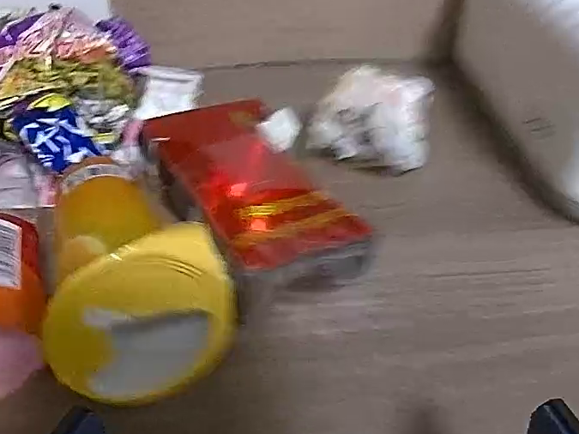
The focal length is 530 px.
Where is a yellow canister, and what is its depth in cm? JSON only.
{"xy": [138, 304], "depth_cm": 13.2}
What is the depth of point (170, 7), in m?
0.283
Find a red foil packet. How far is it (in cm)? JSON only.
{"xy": [267, 192], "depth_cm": 16.9}
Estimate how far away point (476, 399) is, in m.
0.156
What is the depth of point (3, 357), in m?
0.140
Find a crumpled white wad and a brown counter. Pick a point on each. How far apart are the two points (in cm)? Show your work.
Crumpled white wad: at (374, 119), depth ≈ 21.6 cm
Brown counter: at (402, 304), depth ≈ 18.3 cm
Difference in the image plane ≈ 7.6 cm
Depth difference = 21.6 - 18.3 = 3.3 cm
Total distance = √(difference in the image plane² + depth difference²) = √(7.6² + 3.3²) = 8.3 cm
